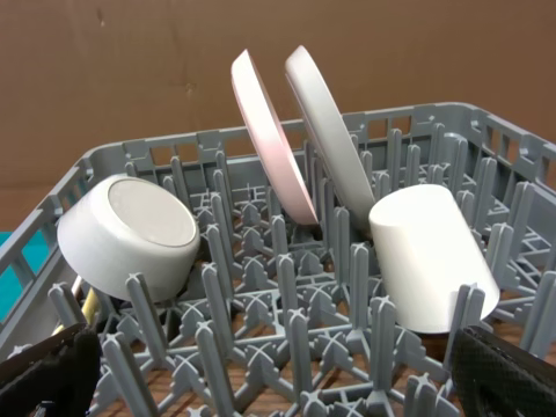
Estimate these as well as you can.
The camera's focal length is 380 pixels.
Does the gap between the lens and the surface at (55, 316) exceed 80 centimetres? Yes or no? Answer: no
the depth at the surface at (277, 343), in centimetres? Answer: about 29.6 centimetres
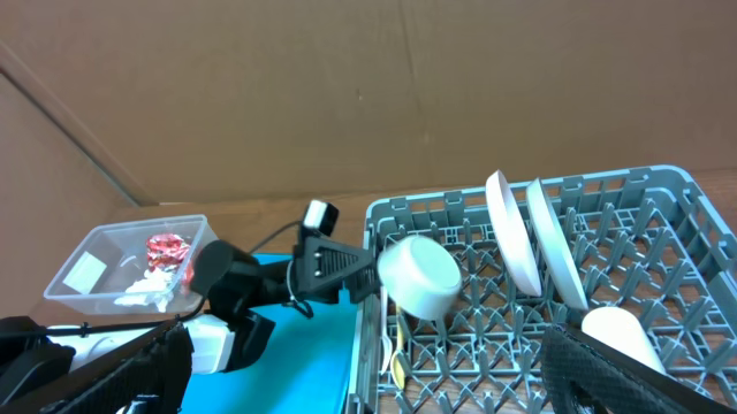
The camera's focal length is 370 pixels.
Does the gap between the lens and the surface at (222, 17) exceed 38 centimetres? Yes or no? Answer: yes
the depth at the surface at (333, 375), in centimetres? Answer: about 58.0 centimetres
